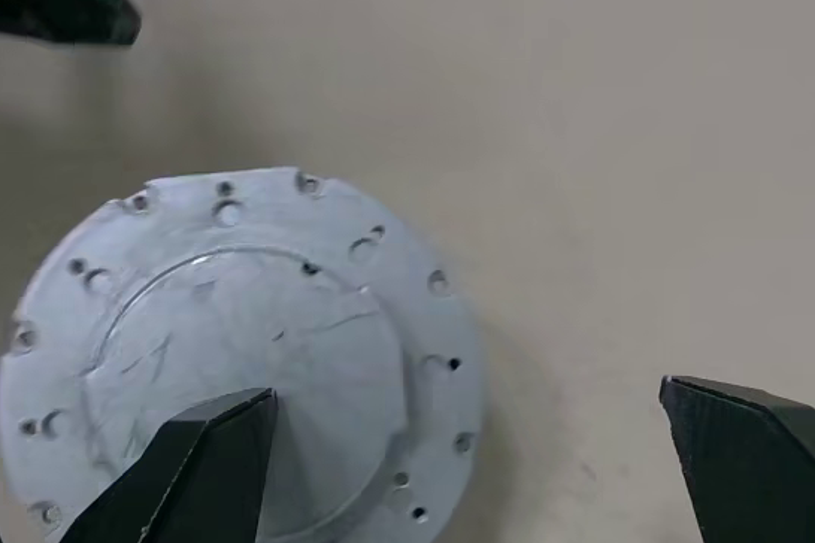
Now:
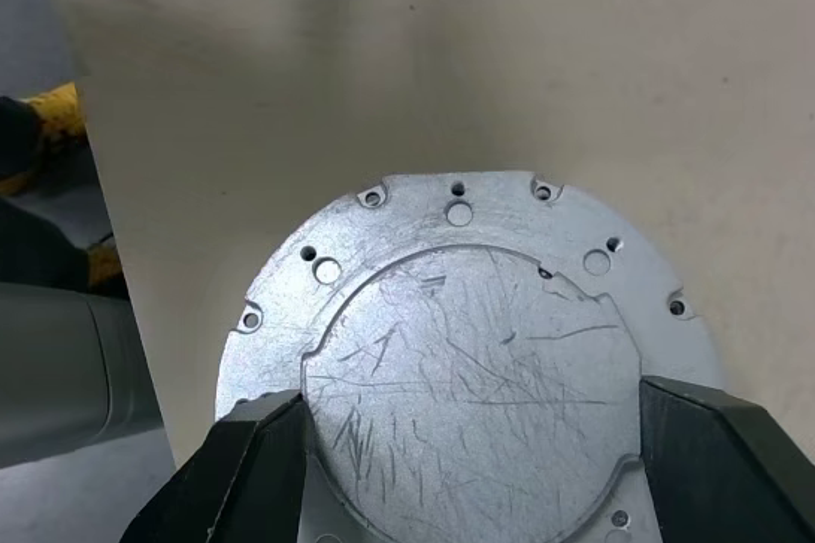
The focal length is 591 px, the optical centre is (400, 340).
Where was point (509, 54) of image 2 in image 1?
[288, 155]
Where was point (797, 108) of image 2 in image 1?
[516, 175]
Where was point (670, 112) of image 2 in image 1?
[422, 186]
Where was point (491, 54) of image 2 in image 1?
[273, 156]
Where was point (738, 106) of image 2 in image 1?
[472, 177]
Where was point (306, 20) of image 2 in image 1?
[111, 142]
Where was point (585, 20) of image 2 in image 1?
[346, 125]
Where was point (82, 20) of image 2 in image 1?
out of view
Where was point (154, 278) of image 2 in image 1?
out of view
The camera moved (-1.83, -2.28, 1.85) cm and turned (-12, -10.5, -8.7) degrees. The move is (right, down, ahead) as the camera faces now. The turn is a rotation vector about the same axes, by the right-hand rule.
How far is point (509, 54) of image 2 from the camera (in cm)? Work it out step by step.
In image 1: (288, 155)
Lens distortion: small
Corrected for the turn = (288, 155) rotated by (12, 10.5, 8.7) degrees = (434, 3)
Shift in x = 434 - 509 = -75 px
Pixels from centre = 434 - 400 = 34 px
Depth = (focal length * move right - pixels from centre * move ahead) / shift = (591 * (-1.83) - 34 * 1.85) / (-75) = (-1081.53 - 62.9) / (-75) = -1144.43 / (-75) = 15.3 cm
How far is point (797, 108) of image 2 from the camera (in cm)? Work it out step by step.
In image 1: (516, 175)
Lens distortion: small
Corrected for the turn = (516, 175) rotated by (12, 10.5, 8.7) degrees = (688, 48)
Shift in x = 688 - 797 = -109 px
Pixels from centre = 688 - 400 = 288 px
Depth = (focal length * move right - pixels from centre * move ahead) / shift = (591 * (-1.83) - 288 * 1.85) / (-109) = (-1081.53 - 532.8) / (-109) = -1614.33 / (-109) = 14.8 cm
